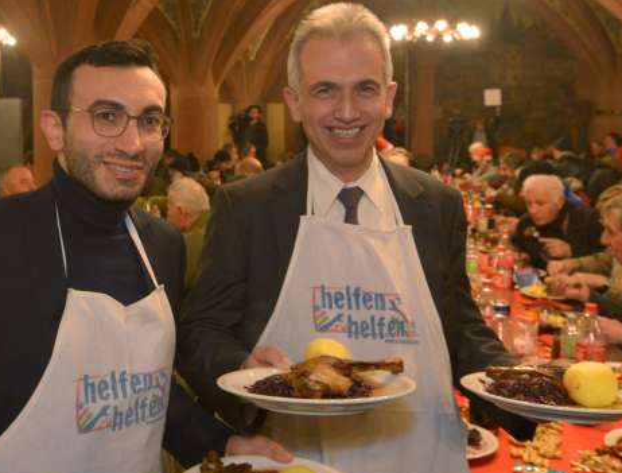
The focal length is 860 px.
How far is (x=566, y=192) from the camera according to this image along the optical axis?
7.08 metres

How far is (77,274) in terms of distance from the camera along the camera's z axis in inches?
68.9

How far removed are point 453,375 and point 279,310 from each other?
0.50m

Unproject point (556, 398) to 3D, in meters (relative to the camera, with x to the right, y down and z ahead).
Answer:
(0.51, 0.34, 1.76)

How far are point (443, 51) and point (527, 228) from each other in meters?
17.6

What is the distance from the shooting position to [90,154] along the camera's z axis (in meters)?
1.69

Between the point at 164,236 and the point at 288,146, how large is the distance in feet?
73.4

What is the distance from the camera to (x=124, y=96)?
1685 millimetres

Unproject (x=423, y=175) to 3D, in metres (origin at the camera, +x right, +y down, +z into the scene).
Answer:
(0.28, -0.15, 2.11)

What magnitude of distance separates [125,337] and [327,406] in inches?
19.0

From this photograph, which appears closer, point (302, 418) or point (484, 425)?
point (302, 418)

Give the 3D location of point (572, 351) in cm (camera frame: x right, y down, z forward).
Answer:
(106, 47, 343)

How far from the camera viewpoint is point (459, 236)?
2.10 m

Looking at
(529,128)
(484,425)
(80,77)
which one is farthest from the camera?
(529,128)

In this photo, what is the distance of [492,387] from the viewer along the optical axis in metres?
1.80

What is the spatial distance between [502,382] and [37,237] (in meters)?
0.99

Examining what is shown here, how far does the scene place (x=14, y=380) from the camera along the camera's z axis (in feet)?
5.51

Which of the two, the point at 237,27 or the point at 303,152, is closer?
the point at 303,152

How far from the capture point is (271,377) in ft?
5.27

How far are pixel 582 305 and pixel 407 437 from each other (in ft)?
10.9

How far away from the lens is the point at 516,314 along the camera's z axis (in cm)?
468

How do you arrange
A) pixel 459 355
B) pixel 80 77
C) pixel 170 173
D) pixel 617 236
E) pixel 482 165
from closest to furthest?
pixel 80 77, pixel 459 355, pixel 617 236, pixel 170 173, pixel 482 165
